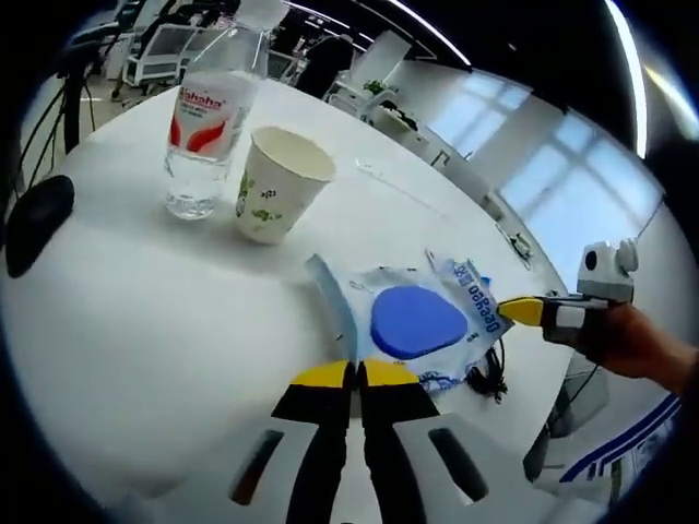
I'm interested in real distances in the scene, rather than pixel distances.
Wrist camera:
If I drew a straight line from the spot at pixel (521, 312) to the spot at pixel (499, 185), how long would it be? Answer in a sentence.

It comes to 119.7 inches.

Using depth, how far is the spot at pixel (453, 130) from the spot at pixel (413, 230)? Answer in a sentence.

It's about 154.1 inches.

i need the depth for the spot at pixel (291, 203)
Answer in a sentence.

That's 5.9 inches.

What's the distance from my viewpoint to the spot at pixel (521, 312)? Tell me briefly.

Estimated at 7.1 inches.

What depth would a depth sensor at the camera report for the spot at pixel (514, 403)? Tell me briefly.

9.5 inches, roughly.

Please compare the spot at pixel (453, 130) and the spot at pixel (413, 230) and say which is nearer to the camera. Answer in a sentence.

The spot at pixel (413, 230) is closer.

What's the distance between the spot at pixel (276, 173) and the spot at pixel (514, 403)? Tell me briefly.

Estimated: 16.6 inches.

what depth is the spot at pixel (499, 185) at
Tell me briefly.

97.4 inches, roughly.

